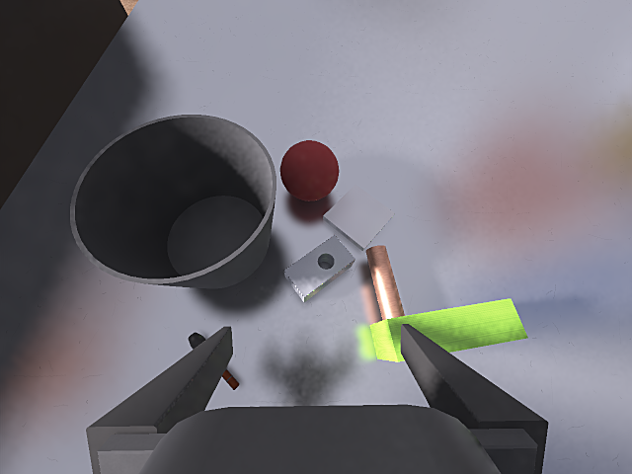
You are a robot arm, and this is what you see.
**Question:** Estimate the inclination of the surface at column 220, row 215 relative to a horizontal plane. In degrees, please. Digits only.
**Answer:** 0

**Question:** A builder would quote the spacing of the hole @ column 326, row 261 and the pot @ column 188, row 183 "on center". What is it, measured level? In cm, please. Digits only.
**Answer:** 11.4

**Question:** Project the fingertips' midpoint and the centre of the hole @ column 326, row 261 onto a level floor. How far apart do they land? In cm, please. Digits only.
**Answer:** 7.1

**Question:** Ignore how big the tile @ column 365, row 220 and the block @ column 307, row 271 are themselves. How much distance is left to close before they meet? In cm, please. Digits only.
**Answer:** 1.6

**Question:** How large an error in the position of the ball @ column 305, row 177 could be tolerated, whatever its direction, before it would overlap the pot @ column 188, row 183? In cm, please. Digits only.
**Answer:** 2.6

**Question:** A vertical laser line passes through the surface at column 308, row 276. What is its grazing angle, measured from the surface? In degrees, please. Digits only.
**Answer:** 90

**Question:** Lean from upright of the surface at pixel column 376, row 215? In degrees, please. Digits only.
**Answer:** 90

